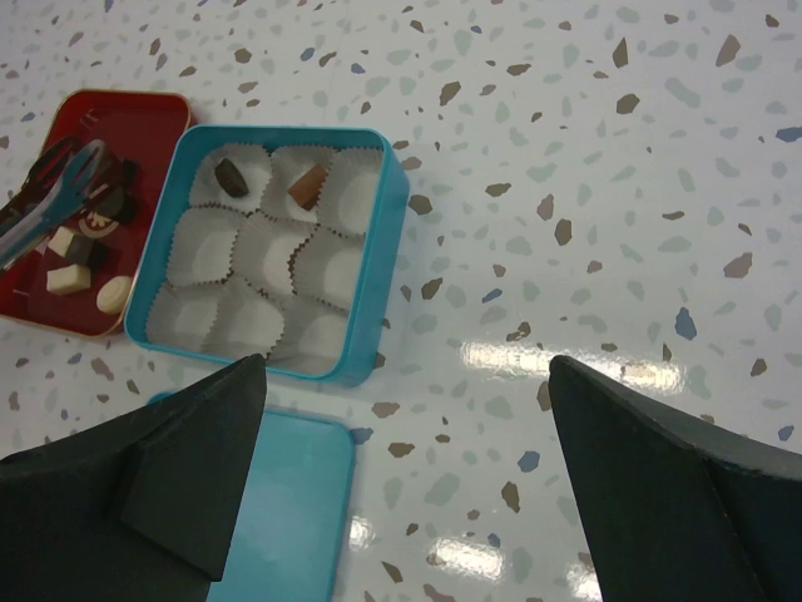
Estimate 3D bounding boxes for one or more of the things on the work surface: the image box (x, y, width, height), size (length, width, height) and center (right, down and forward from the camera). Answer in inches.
teal rectangular box: [124, 125, 286, 261], [7.7, 7.5, 2.0], [-3.9, -1.7, 15.3] in

